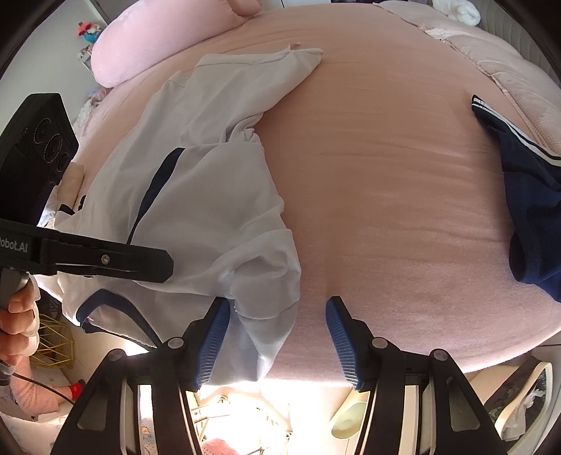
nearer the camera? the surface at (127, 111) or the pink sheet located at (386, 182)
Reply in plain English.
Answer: The pink sheet located at (386, 182) is closer to the camera.
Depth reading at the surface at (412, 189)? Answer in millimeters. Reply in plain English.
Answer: Close to 140 millimetres.
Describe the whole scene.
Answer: A wrist or hand-held camera looks across a bed with a pink sheet, where a rumpled white garment with dark trim lies on the left and a navy cloth with white stripes lies on the right. Two blue-tipped gripper fingers are in the foreground, and another black gripper device with a person's fingers beside it comes in from the left. A pink pillow and pale bedding are at the far side of the bed.
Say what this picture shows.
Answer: A gripper is reaching toward a crumpled white garment with dark trim lying on a pink-covered bed, with a dark navy cloth off to the right.
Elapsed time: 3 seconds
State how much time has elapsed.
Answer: 3 seconds have elapsed.
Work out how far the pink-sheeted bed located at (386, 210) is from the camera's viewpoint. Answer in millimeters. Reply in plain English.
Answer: Roughly 138 millimetres.
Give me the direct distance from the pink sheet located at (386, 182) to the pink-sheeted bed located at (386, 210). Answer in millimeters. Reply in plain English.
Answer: That's roughly 25 millimetres.
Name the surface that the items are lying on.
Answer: They are lying on a bed with a pink sheet.
